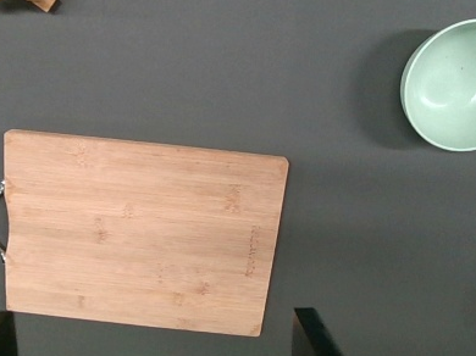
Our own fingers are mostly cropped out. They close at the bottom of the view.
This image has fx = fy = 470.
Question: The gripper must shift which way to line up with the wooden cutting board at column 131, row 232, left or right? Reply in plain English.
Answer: The lateral correction needed for the wooden cutting board at column 131, row 232 is to the left.

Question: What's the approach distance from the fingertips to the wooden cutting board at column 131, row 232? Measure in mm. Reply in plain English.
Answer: In the pointing direction, the distance still to close between the jaws and the wooden cutting board at column 131, row 232 is 411 mm.

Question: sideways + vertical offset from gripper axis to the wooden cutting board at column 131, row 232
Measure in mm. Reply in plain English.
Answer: In the end effector's frame, pointing the fingers straight at the wooden cutting board at column 131, row 232 calls for a shift of 57 mm left and 61 mm down.

